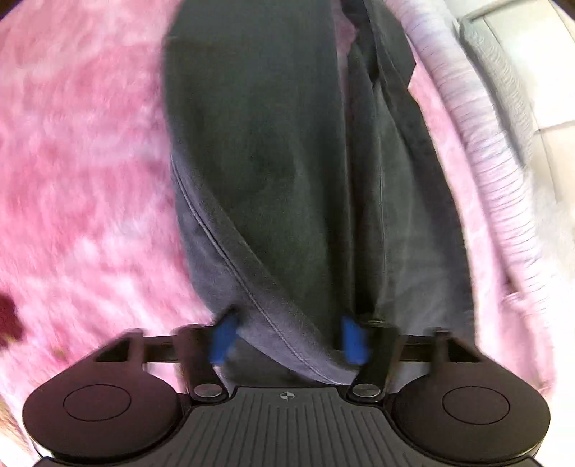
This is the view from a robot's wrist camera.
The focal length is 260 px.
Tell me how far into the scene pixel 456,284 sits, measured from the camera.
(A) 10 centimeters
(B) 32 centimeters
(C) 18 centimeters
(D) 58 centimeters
(B)
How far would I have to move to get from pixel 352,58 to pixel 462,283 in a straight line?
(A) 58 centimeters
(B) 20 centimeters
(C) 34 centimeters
(C)
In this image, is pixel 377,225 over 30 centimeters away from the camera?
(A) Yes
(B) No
(B)
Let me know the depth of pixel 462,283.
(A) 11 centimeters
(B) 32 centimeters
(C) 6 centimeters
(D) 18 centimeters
(B)
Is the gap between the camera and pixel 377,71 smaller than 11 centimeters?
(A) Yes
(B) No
(B)
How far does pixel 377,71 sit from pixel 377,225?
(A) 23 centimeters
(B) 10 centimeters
(A)
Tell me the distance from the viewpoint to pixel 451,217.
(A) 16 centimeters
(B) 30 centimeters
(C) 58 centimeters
(B)
